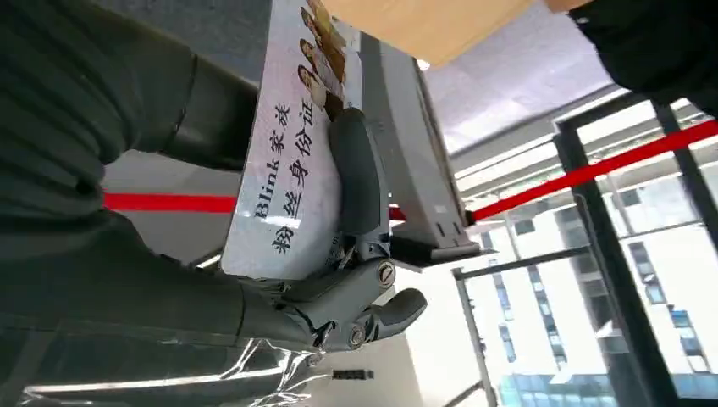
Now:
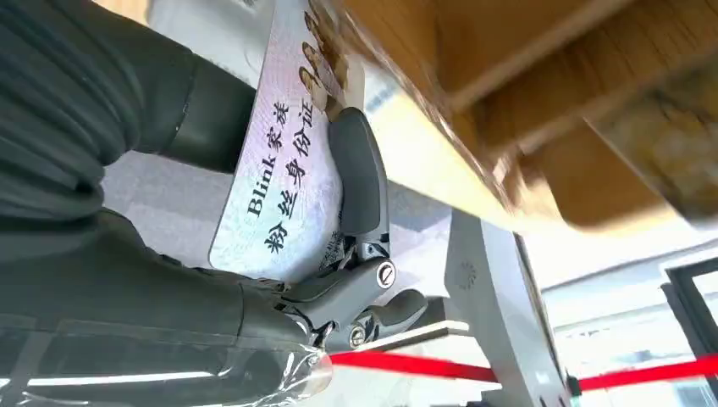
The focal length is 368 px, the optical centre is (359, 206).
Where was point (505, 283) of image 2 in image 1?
[411, 143]
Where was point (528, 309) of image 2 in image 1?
[433, 165]
